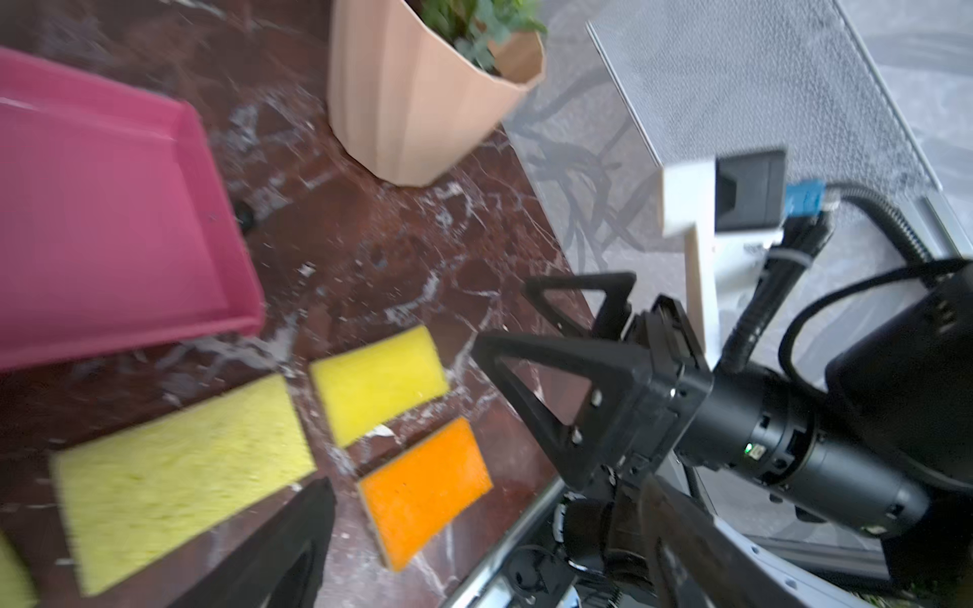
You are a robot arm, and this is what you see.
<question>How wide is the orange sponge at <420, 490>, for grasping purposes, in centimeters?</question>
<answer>about 7.2 centimeters</answer>
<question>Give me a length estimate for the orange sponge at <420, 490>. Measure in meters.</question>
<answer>about 0.113 meters</answer>
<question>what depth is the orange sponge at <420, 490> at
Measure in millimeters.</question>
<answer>about 304 millimeters</answer>
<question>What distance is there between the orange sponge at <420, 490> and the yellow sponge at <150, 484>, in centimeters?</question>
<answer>about 18.5 centimeters</answer>
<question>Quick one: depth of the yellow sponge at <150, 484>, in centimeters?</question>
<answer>about 21.3 centimeters</answer>
